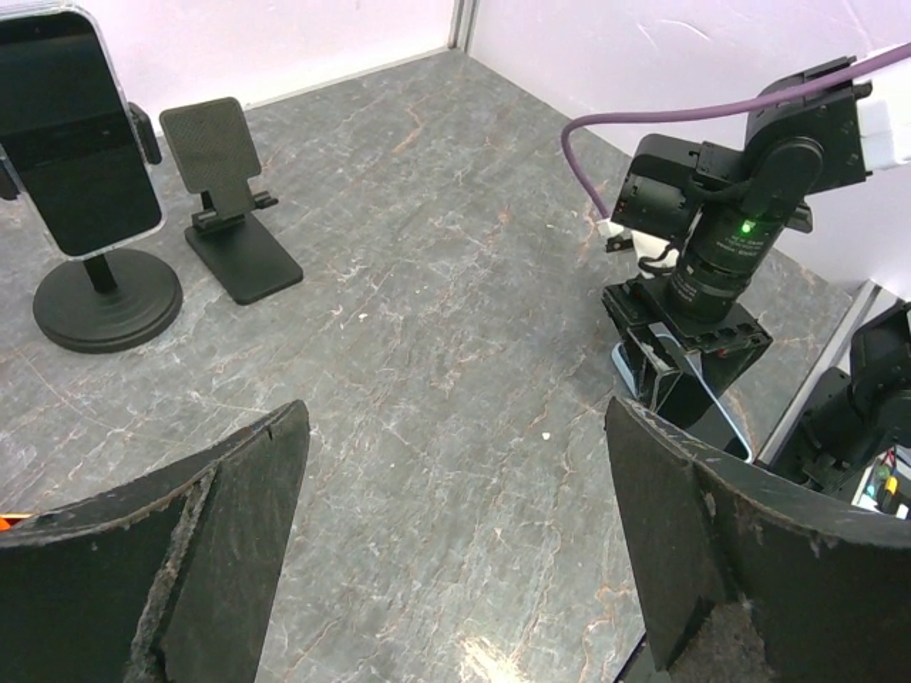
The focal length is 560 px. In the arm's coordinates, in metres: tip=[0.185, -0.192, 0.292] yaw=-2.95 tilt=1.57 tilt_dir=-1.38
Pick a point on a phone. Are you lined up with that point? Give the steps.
Phone: at (67, 135)
Spot straight below the gripper: (391, 644)
Gap right in the picture: about -0.225 m
Gap up in the picture: about 0.227 m
Picture right, in the arm's axes = (cos(yaw), sin(yaw)) = (cos(-2.95), sin(-2.95)) = (-0.982, -0.190)
Picture up, in the arm's axes = (-sin(yaw), cos(yaw)) = (0.190, -0.982)
Move = gap right * picture right + gap up * picture up = -0.225 * (-0.982, -0.190) + 0.227 * (0.190, -0.982) = (0.264, -0.180) m
Goal = tip + move = (0.185, -0.192) + (0.264, -0.180) = (0.449, -0.372) m
Length of the move = sqrt(0.264^2 + (-0.180)^2) = 0.320 m
Lined up (within 0.02 m)? 0.320 >= 0.02, so no
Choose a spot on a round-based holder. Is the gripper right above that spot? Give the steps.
Round-based holder: at (111, 302)
Spot straight below the gripper: (391, 644)
Gap right in the picture: about -0.258 m
Gap up in the picture: about 0.246 m
Picture right, in the arm's axes = (cos(yaw), sin(yaw)) = (cos(-2.95), sin(-2.95)) = (-0.982, -0.190)
Picture up, in the arm's axes = (-sin(yaw), cos(yaw)) = (0.190, -0.982)
Move = gap right * picture right + gap up * picture up = -0.258 * (-0.982, -0.190) + 0.246 * (0.190, -0.982) = (0.300, -0.193) m
Goal = tip + move = (0.185, -0.192) + (0.300, -0.193) = (0.485, -0.385) m
Length of the move = sqrt(0.300^2 + (-0.193)^2) = 0.357 m
Lined up (within 0.02 m)? 0.357 >= 0.02, so no
